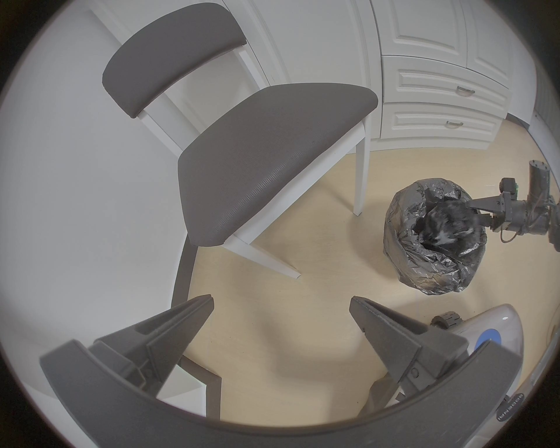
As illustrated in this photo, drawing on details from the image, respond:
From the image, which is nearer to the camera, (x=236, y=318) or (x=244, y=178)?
(x=244, y=178)

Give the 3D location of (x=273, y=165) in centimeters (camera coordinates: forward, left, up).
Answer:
(17.4, 0.8, 7.1)

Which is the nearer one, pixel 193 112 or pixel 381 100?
pixel 381 100

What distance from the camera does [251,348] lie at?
47.3cm

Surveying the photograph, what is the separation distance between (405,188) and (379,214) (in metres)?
0.235

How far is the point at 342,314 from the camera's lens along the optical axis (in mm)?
424

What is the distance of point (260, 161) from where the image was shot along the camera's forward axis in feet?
0.611

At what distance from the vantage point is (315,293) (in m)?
0.487

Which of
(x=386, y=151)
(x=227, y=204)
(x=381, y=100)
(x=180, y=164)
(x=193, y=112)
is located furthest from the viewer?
(x=386, y=151)

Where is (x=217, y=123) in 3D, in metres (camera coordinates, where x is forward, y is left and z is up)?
(0.342, 0.167, 0.272)

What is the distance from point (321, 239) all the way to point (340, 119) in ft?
1.449

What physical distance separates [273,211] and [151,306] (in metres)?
0.732

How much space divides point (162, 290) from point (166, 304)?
75 mm

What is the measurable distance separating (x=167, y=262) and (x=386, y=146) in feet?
3.970

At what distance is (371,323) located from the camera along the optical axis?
0.215ft

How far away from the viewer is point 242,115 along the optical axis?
293 millimetres

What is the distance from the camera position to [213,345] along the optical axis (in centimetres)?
52.3

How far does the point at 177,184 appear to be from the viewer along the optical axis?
2.331ft

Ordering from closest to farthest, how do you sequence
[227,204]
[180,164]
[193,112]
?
[227,204]
[180,164]
[193,112]

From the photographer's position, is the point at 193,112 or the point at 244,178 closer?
the point at 244,178

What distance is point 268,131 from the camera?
0.712 feet

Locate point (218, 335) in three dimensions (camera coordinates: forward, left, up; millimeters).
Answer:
(537, 265, -481)

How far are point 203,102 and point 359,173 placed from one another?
2.109 feet
